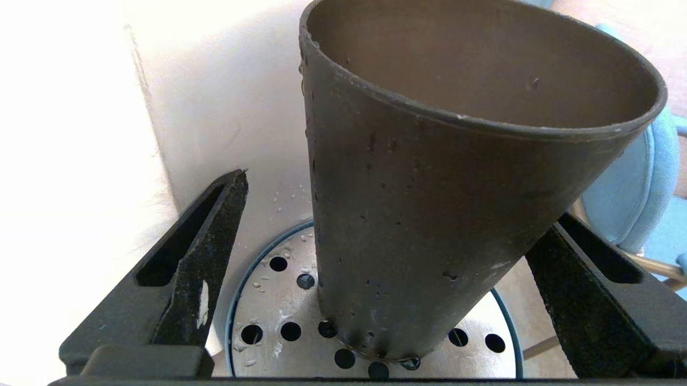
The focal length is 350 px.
Operator: closer one? the surface at (452, 341) / the surface at (669, 169)
Robot: The surface at (452, 341)
Operator: Tell me which of the surface at (462, 351) and the surface at (642, 206) is more distant from the lens.
Robot: The surface at (642, 206)
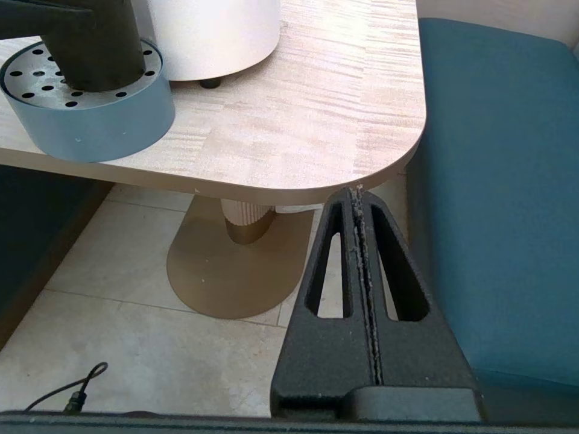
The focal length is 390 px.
Operator: closer one? the surface at (253, 336) / the surface at (261, 119)
Robot: The surface at (261, 119)
Operator: Tell me which of the surface at (360, 91) and the surface at (476, 78) is more distant from the lens.
Robot: The surface at (476, 78)
